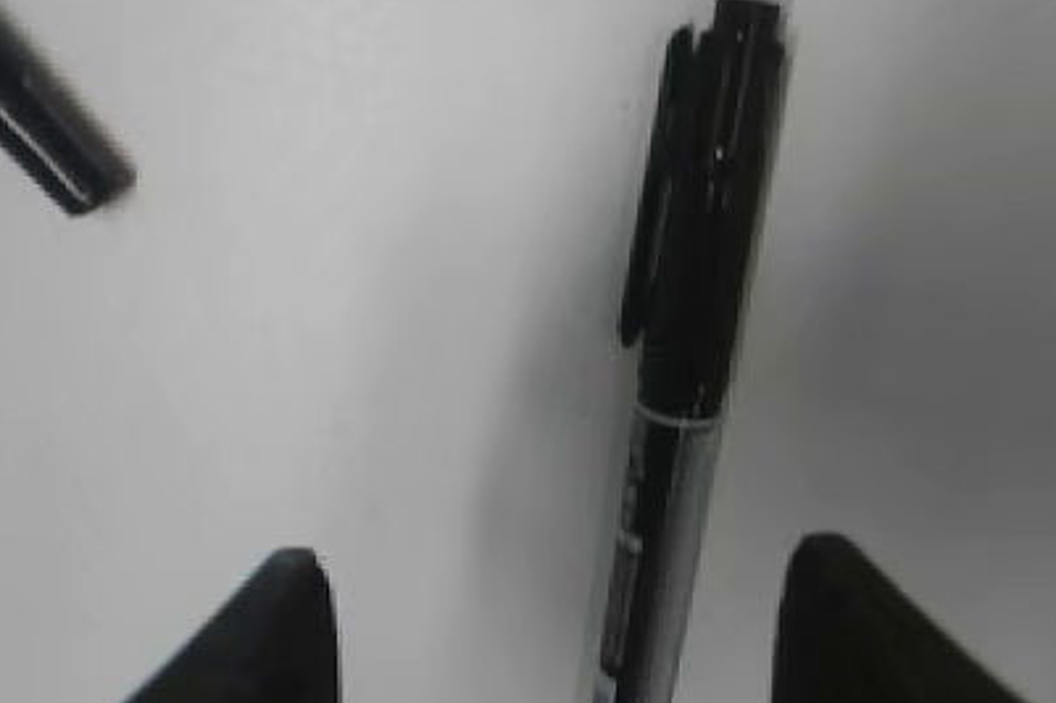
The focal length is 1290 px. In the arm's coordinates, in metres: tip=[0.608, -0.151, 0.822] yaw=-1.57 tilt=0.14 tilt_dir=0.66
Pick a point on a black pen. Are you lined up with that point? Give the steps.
Black pen: at (720, 88)
Spot straight below the gripper: (584, 458)
Gap right in the image ~ 0.015 m
Gap up in the image ~ 0.047 m
Image right, in the arm's axes = (cos(yaw), sin(yaw)) = (cos(-1.57), sin(-1.57)) = (0.001, -1.000)
Image up, in the arm's axes = (-sin(yaw), cos(yaw)) = (1.000, 0.001)
Move = gap right * image right + gap up * image up = 0.015 * (0.001, -1.000) + 0.047 * (1.000, 0.001) = (0.047, -0.015) m
Target = tip + move = (0.608, -0.151) + (0.047, -0.015) = (0.655, -0.166) m
Length of the move = sqrt(0.047**2 + (-0.015)**2) = 0.049 m
Lined up (within 0.02 m)? 0.049 >= 0.02, so no
